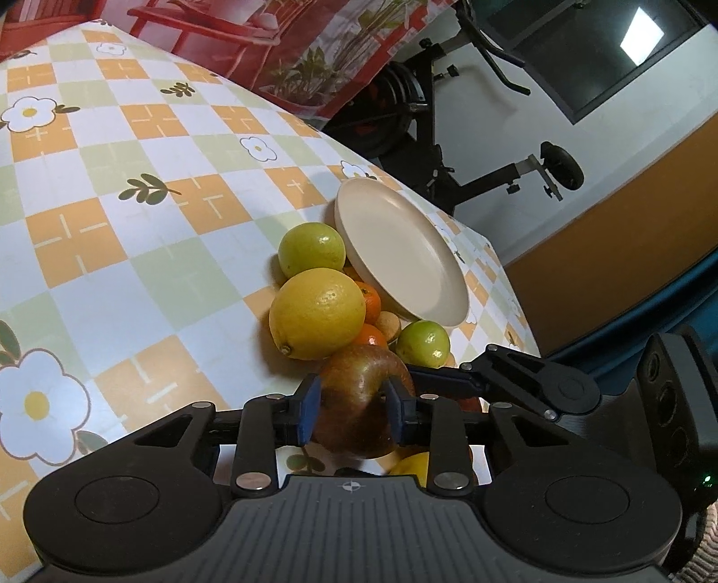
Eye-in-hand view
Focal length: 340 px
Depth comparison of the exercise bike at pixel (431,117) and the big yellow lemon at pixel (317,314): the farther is the exercise bike.
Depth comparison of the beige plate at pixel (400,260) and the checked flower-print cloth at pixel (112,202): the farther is the beige plate.
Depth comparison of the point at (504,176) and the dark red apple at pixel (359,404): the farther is the point at (504,176).
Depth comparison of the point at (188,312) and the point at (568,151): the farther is the point at (568,151).
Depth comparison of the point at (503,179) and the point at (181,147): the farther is the point at (503,179).
